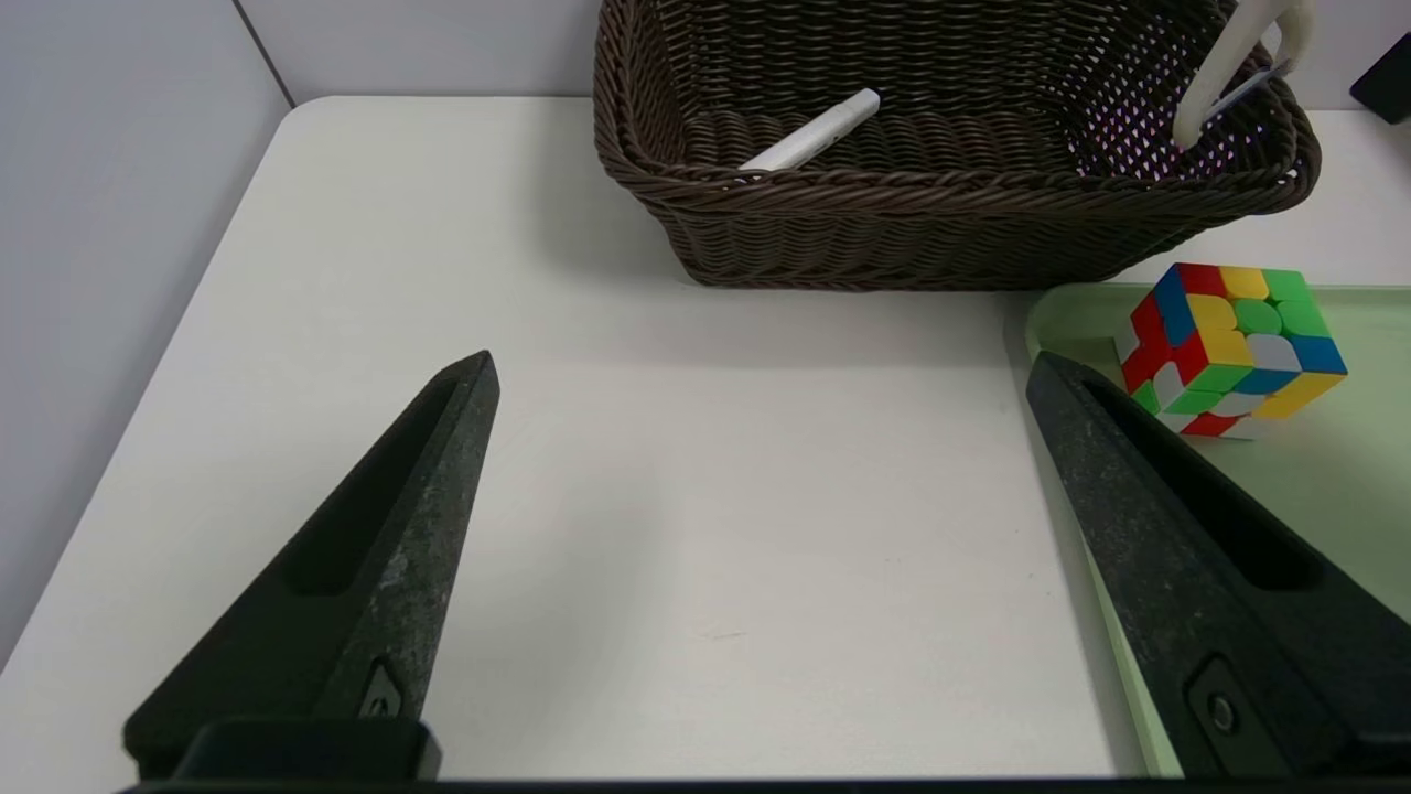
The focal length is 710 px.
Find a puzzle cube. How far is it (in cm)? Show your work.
Position in the image: (1227, 351)
Edge pixels: (1171, 268), (1275, 421)
Size in pixels = √((1275 - 1171)² + (421 - 268)²) = 185 px
Physical size ≈ 8.0 cm
Distance from the camera = focal length · physical size / size in pixels = 710 · 8.0 / 185 = 30.7 cm
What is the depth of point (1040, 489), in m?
0.314
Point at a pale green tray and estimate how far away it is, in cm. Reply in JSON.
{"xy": [1325, 472], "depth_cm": 31.5}
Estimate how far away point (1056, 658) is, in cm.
27.6
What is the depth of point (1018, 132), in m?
0.425
